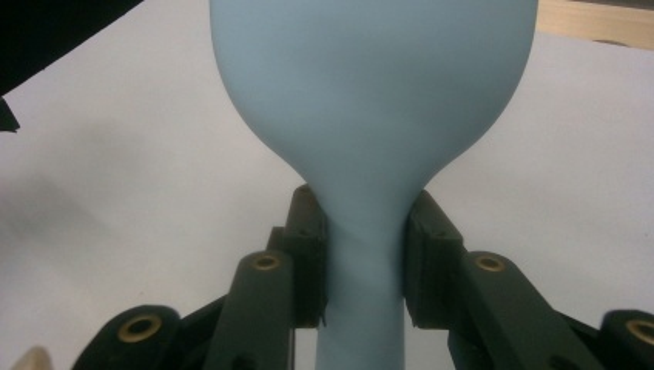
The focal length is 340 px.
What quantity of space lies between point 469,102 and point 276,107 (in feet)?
0.142

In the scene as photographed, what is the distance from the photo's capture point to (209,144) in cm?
28.7

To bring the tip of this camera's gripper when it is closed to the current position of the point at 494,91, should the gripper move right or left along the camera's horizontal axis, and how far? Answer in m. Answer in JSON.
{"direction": "right", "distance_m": 0.029}

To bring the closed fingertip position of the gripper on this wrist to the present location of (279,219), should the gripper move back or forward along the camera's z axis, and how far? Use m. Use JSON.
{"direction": "forward", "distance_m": 0.120}

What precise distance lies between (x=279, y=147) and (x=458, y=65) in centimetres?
4.4

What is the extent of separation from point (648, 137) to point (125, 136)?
41.1cm

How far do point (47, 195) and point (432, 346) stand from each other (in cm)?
32.4

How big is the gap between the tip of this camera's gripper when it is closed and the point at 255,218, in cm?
13.9

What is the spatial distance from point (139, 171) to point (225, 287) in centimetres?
14.1

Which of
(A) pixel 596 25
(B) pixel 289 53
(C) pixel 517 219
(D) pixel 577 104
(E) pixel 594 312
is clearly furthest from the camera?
(A) pixel 596 25

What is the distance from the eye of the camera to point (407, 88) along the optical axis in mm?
72

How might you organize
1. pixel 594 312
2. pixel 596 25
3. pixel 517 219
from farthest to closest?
1. pixel 596 25
2. pixel 517 219
3. pixel 594 312

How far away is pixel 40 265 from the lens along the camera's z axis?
244 mm

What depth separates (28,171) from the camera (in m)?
0.305

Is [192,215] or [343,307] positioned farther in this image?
[192,215]

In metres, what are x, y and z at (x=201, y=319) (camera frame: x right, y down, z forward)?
(-0.024, 0.026, 0.064)

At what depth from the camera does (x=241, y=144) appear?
0.921 ft

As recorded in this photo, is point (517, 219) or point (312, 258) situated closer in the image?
point (312, 258)

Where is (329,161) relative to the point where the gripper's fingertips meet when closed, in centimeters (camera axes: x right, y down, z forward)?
(-0.8, -1.2, -3.2)

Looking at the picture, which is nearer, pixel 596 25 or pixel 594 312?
pixel 594 312

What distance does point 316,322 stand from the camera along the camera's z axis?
0.078m

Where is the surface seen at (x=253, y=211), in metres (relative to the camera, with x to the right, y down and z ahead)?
(-0.052, 0.019, 0.240)

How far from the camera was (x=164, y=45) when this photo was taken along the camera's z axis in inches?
15.51

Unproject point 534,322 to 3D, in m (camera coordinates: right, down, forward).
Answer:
(0.033, 0.022, 0.053)

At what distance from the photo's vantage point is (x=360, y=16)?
0.217 feet

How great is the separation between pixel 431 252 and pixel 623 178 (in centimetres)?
21.1

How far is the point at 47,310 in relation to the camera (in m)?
0.222
